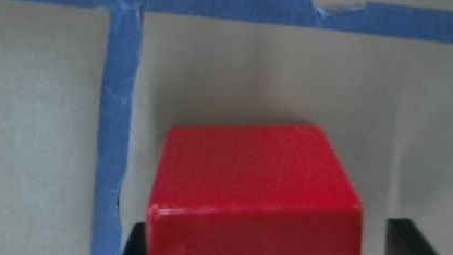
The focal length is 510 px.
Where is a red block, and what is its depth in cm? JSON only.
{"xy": [255, 217], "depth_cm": 11.2}
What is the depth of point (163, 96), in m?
0.158
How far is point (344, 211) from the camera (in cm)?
11.3
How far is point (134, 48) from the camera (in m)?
0.154
